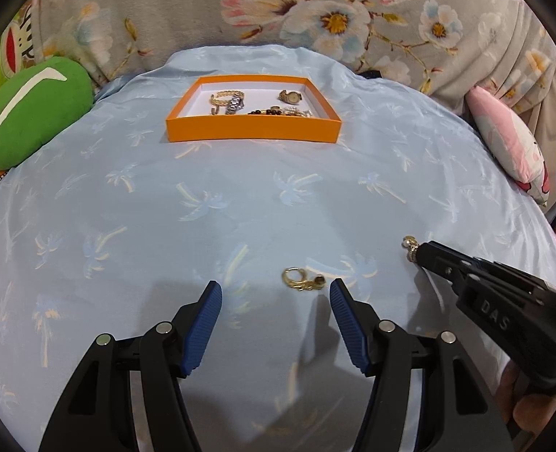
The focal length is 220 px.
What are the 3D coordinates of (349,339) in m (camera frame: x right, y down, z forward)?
(0.028, 0.044, 0.076)

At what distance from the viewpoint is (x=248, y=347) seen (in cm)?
10.6

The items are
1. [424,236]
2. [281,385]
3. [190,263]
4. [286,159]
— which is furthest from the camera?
[286,159]

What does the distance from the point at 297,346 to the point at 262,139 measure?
21.6 centimetres

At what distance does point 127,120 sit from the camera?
27.4 centimetres

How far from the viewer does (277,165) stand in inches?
8.35

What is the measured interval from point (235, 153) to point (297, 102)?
17.8 cm

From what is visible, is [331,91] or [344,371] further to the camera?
[331,91]

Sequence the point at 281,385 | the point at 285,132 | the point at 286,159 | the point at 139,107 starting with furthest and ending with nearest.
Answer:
the point at 139,107, the point at 285,132, the point at 286,159, the point at 281,385

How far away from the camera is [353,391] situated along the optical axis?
92 mm

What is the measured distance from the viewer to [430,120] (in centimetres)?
40.2

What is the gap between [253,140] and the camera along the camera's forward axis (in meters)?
0.240

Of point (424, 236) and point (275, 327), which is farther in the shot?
point (424, 236)

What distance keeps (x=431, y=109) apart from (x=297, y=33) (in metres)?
0.421

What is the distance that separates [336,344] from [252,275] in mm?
66

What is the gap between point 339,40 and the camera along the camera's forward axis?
386 millimetres

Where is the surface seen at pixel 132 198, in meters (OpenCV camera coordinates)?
(-0.129, -0.025, 0.167)

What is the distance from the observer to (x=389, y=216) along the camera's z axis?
181 millimetres

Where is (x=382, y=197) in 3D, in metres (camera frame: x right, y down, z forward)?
(0.101, -0.028, 0.198)

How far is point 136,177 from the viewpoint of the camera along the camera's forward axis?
0.185 m

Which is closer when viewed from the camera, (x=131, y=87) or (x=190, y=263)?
(x=190, y=263)

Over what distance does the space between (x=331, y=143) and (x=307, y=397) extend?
25.5cm

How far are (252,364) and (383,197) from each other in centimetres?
18.1
